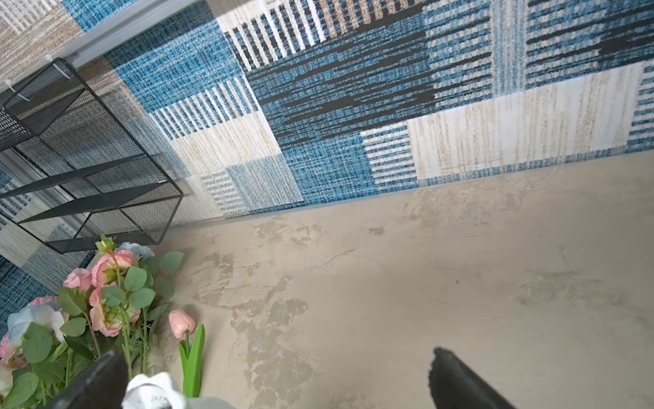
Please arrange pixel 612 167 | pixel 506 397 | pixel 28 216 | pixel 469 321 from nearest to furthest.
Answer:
1. pixel 506 397
2. pixel 469 321
3. pixel 612 167
4. pixel 28 216

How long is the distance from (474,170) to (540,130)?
9.1cm

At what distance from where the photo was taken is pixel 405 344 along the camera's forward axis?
383 mm

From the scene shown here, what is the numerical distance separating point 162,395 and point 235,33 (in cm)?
42.0

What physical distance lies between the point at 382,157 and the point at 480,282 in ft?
0.732

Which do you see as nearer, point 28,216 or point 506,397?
point 506,397

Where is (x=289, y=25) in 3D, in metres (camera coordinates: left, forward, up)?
(0.053, 0.412, 0.226)

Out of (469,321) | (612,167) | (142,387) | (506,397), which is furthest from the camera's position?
(612,167)

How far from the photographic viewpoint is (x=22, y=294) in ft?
2.090

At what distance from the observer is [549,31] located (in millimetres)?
393

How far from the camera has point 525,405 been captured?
320 mm

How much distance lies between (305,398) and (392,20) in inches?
17.33

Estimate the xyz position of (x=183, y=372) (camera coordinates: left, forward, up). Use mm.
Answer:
(216, 443, -233)

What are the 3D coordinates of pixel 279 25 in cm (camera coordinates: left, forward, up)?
(6.7, 41.3, 22.8)

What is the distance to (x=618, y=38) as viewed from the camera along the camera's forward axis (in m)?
0.392

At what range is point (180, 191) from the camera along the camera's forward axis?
0.609 meters

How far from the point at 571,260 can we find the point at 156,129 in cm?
64.5

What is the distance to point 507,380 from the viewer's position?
1.099ft

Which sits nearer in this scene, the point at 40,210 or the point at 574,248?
the point at 574,248

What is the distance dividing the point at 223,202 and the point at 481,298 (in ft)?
1.627

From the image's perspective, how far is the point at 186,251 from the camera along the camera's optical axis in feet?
2.066

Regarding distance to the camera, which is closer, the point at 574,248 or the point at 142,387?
the point at 142,387

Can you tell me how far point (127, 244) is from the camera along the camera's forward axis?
54.0 cm
